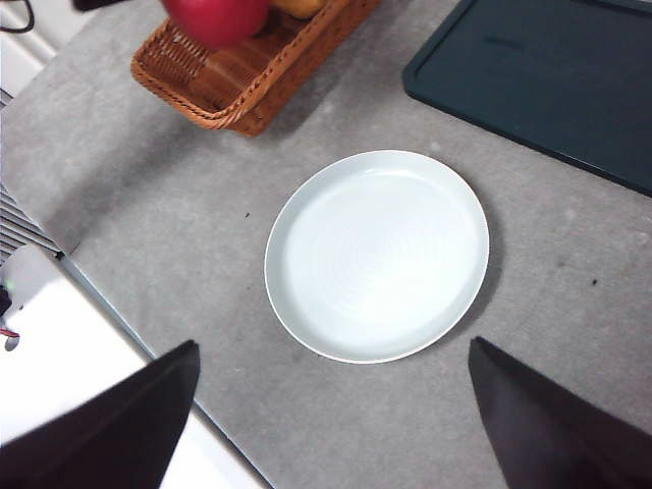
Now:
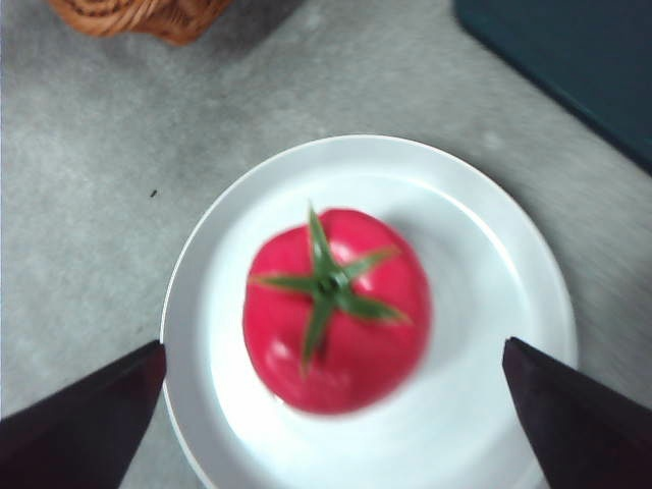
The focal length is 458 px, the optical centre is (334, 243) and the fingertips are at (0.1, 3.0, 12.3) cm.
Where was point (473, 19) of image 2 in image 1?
[414, 90]
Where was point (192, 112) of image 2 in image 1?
[265, 168]
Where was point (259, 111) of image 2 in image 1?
[304, 160]
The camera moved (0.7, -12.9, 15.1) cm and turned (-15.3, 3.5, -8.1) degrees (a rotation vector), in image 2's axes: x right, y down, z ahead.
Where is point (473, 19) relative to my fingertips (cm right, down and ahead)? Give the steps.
Same point in image 1: (414, 90)
Lens distortion: small
Without the rotation = (414, 90) rotated by (15.3, -3.5, 8.1) degrees = (427, -47)
Disparity in y = -47 - 19 = -66 px
Pixels from centre = -47 - 243 = -290 px
Depth = (focal length × move down - pixels from centre × move ahead) / disparity = (458 × (-12.9) - (-290) × 15.1) / (-66) = (-5908.2 - (-4379)) / (-66) = -1529.2 / (-66) = 23.2 cm
Right of the camera ≈ 7.0 cm
Down from the camera ≈ -11.2 cm
Offset = (right, down, depth) - fingertips = (7.0, -11.2, 23.2) - (0.1, 3.0, 12.3) = (6.9, -14.2, 10.9) cm
Is that point where the fingertips would close? no
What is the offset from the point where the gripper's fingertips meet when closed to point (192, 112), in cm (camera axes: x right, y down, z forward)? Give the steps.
Same point in image 1: (265, 168)
Lens distortion: small
Without the rotation = (265, 168) rotated by (15.3, -3.5, 8.1) degrees = (250, 20)
Disparity in y = 20 - 112 = -92 px
Pixels from centre = 20 - 243 = -223 px
Depth = (focal length × move down - pixels from centre × move ahead) / disparity = (458 × (-12.9) - (-223) × 15.1) / (-92) = (-5908.2 - (-3367.3)) / (-92) = -2540.9 / (-92) = 27.6 cm
Right of the camera = (x - centre x) × depth / focal length = (192 - 334) × 27.6 / 458 = -8.6 cm
Down from the camera = (y - centre y) × depth / focal length = (112 - 243) × 27.6 / 458 = -7.9 cm
Offset = (right, down, depth) - fingertips = (-8.6, -7.9, 27.6) - (0.1, 3.0, 12.3) = (-8.7, -10.9, 15.3) cm
Is that point where the fingertips would close? no
